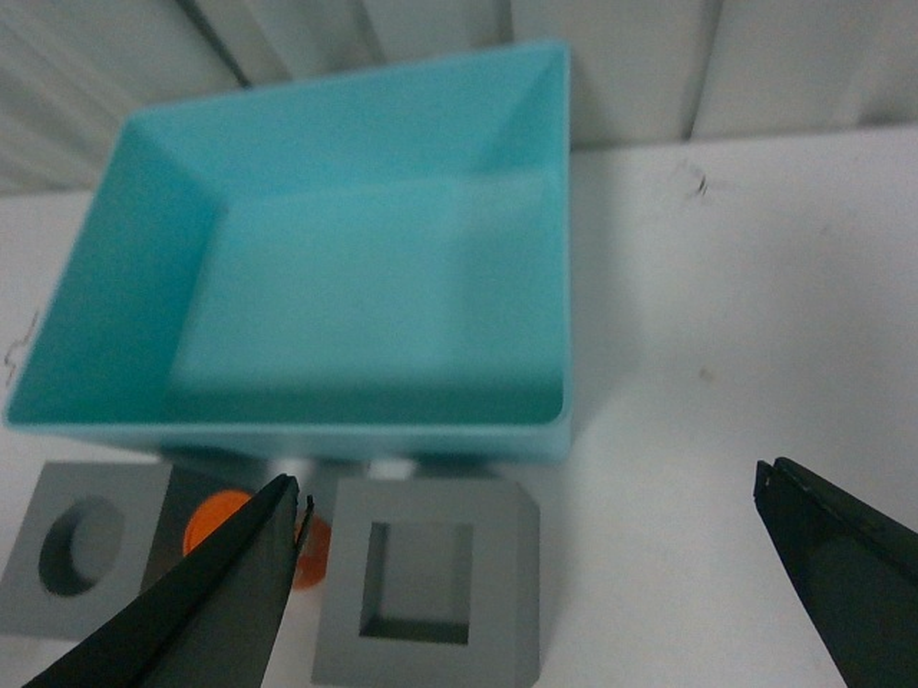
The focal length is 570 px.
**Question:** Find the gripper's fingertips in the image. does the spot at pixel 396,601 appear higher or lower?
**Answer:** lower

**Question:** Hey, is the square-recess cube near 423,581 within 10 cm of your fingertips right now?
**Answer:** no

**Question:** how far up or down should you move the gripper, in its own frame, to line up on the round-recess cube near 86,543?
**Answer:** down: 18.1 cm

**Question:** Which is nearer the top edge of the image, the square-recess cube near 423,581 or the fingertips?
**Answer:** the fingertips

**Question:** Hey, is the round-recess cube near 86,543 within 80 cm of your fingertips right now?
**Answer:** yes

